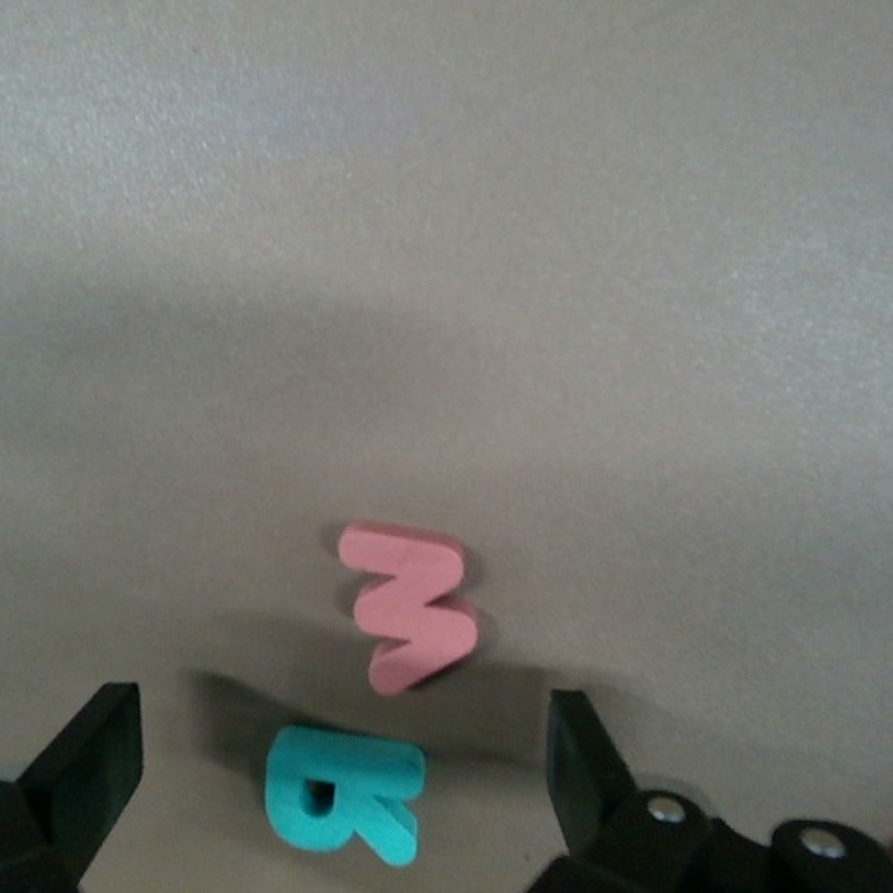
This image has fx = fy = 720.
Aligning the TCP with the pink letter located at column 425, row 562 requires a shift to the right.
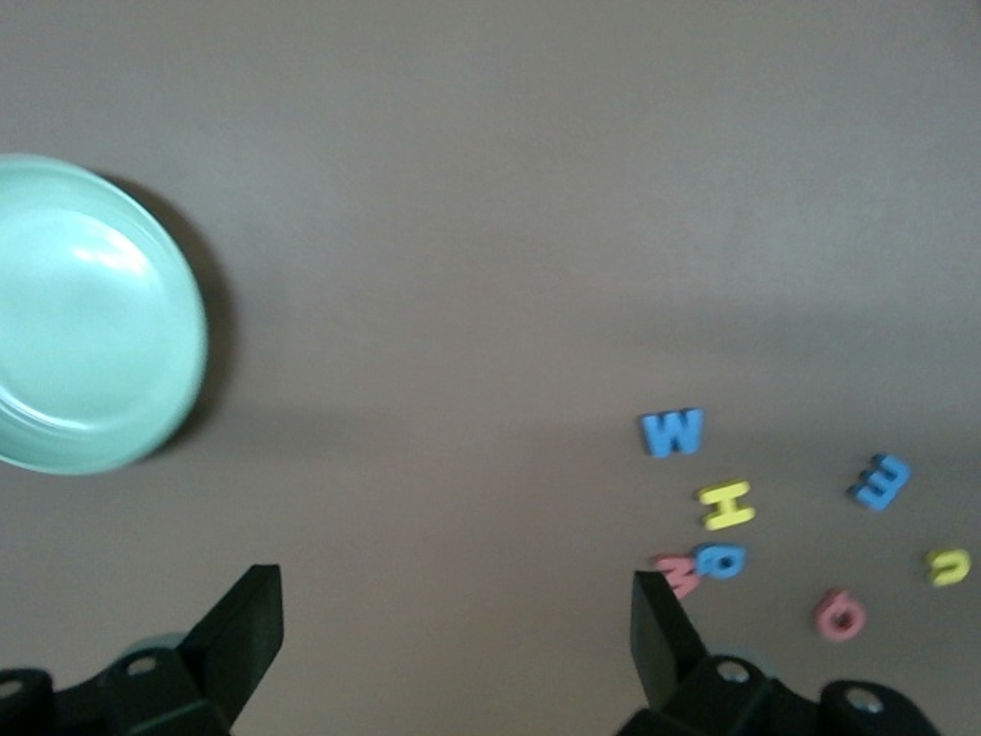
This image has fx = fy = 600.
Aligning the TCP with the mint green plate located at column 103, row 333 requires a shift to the left.
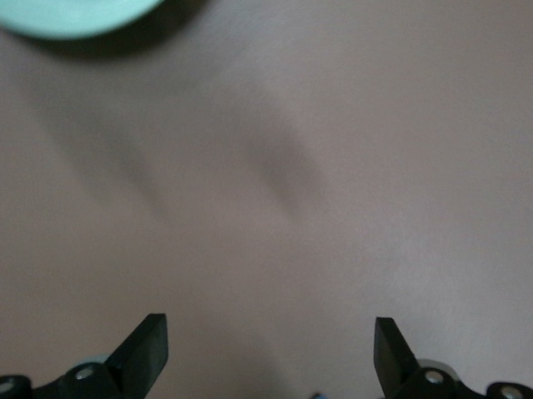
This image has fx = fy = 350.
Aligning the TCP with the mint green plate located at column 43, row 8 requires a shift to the left.
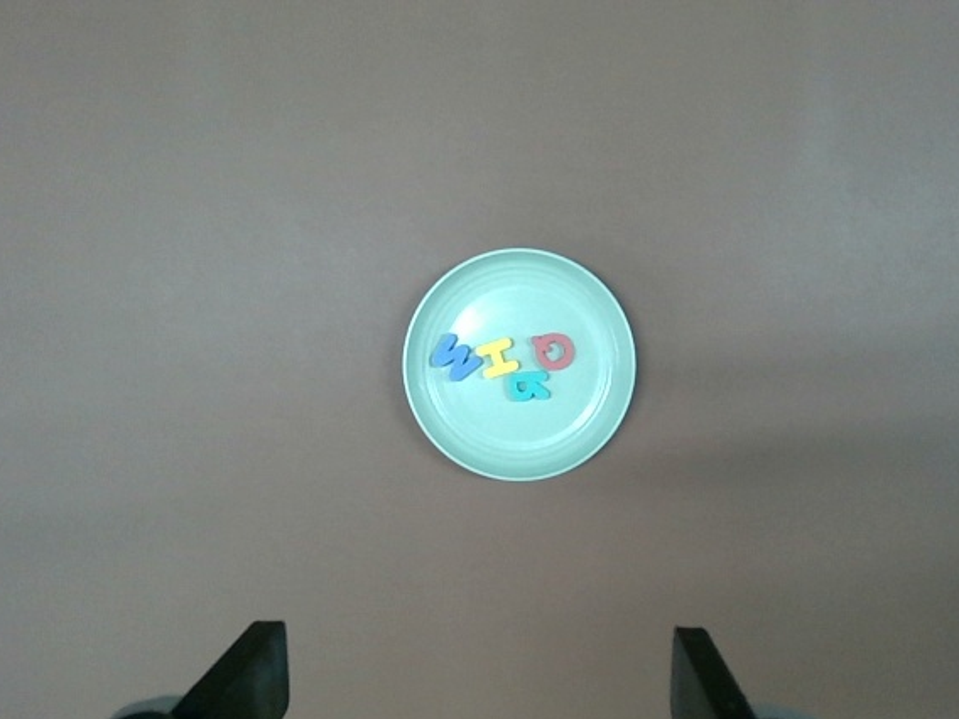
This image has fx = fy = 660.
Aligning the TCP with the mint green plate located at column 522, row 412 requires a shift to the right.
